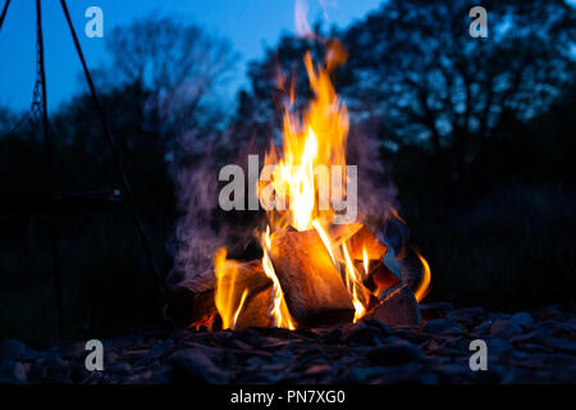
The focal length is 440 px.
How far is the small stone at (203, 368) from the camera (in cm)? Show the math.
Opposite edges: (171, 366), (227, 373)
True size ≈ 25.6 cm
Size in pixels = √((227 - 171)² + (373 - 366)²) = 56 px
Distance from the camera = focal length · true size / size in pixels = 440 · 25.6 / 56 = 201.1 cm
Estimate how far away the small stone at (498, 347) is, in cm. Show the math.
Opposite edges: (488, 347), (512, 347)
True size ≈ 11.8 cm
Size in pixels = 512 - 488 = 24 px
Distance from the camera = focal length · true size / size in pixels = 440 · 11.8 / 24 = 216.3 cm
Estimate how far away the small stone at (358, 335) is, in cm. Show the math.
Opposite edges: (342, 335), (379, 335)
True size ≈ 19.3 cm
Size in pixels = 379 - 342 = 37 px
Distance from the camera = focal length · true size / size in pixels = 440 · 19.3 / 37 = 229.5 cm
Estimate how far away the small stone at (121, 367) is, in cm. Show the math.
Opposite edges: (108, 366), (131, 368)
True size ≈ 12.0 cm
Size in pixels = √((131 - 108)² + (368 - 366)²) = 23 px
Distance from the camera = focal length · true size / size in pixels = 440 · 12.0 / 23 = 229.6 cm
